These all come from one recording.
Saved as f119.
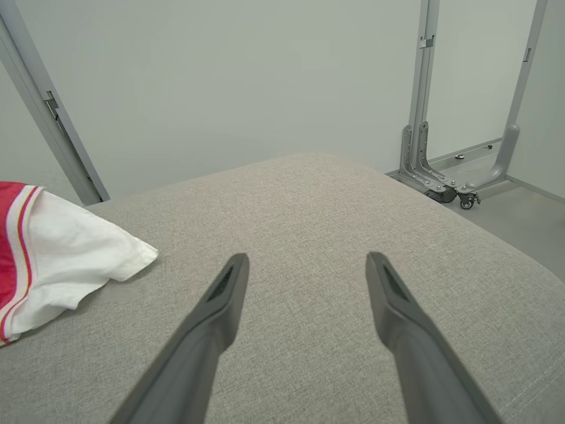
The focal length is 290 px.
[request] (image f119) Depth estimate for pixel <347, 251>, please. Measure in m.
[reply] roughly 0.281m
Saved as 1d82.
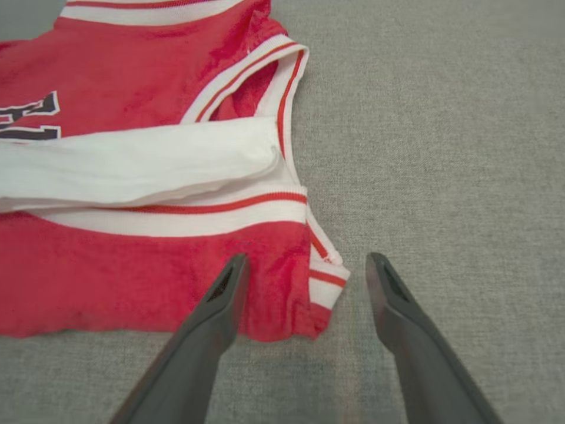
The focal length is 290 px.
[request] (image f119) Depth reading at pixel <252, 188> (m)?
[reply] roughly 0.425m
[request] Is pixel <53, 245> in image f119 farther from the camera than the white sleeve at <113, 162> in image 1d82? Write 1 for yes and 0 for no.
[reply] 1
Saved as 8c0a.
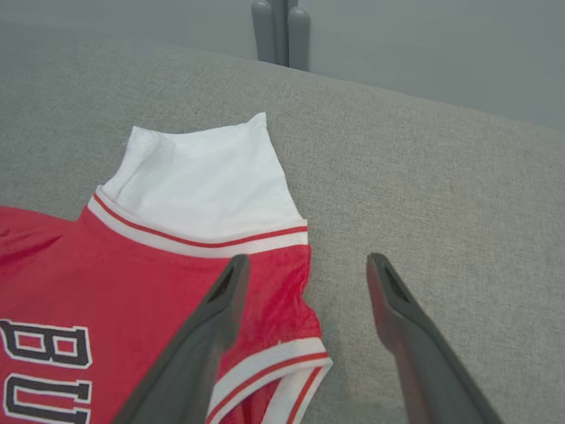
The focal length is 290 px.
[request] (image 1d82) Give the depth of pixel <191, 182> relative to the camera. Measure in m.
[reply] roughly 0.125m
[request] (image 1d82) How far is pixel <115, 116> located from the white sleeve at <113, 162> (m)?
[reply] roughly 0.057m
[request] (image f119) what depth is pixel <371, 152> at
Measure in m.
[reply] roughly 1.029m
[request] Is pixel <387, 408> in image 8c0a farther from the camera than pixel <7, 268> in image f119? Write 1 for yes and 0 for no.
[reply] 0
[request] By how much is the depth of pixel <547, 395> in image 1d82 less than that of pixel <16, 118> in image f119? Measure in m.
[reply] 0.553m
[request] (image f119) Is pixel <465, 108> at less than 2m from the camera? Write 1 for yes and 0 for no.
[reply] 1
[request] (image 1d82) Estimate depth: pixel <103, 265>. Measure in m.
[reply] roughly 0.123m
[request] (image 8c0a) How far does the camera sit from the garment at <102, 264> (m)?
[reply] roughly 0.199m
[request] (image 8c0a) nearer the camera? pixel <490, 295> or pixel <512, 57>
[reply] pixel <490, 295>
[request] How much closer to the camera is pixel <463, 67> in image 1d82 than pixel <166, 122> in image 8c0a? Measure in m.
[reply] 0.075m
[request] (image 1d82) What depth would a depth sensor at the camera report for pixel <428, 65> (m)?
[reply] roughly 0.193m
